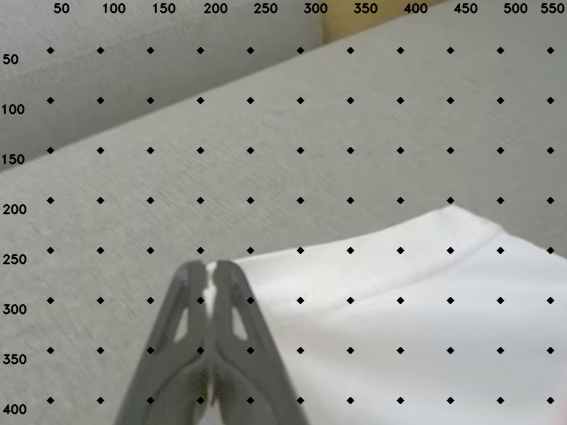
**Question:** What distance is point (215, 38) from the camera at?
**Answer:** ~47.5 centimeters

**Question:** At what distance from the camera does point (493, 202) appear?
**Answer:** ~28.6 centimeters

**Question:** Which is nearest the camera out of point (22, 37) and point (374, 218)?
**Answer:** point (374, 218)

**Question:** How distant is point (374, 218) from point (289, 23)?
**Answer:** ~35.2 centimeters

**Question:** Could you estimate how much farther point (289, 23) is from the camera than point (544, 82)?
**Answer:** ~15.7 centimeters

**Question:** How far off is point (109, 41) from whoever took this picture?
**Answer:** ~40.6 centimeters

